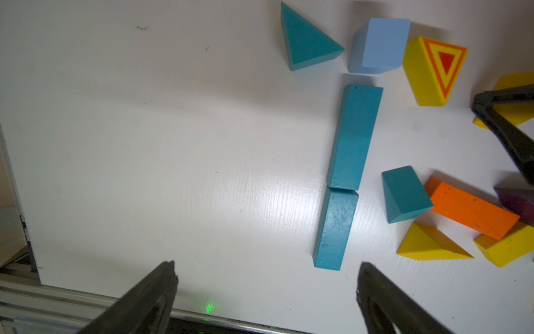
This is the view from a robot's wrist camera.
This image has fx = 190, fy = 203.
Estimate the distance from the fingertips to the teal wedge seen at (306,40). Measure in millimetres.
149
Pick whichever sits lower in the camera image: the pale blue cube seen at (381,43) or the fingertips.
the fingertips
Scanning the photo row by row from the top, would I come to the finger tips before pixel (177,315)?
yes
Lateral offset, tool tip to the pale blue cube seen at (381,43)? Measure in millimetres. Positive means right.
+84
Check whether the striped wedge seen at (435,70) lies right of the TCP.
yes
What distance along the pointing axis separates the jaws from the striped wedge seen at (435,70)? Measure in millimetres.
94
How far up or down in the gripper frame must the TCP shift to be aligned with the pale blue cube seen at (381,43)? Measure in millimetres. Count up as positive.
+102
